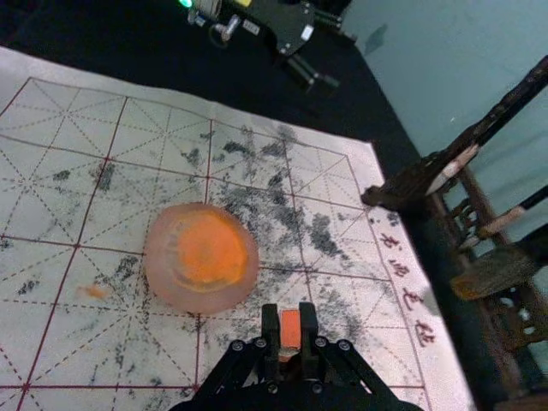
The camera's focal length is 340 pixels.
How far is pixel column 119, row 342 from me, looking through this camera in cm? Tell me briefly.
In camera coordinates, pixel column 119, row 342 has a depth of 22.9 cm.
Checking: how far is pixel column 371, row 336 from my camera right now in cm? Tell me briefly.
The depth of pixel column 371, row 336 is 30.2 cm.
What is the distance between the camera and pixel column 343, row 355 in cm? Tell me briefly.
The camera sees pixel column 343, row 355 at a depth of 13.8 cm.
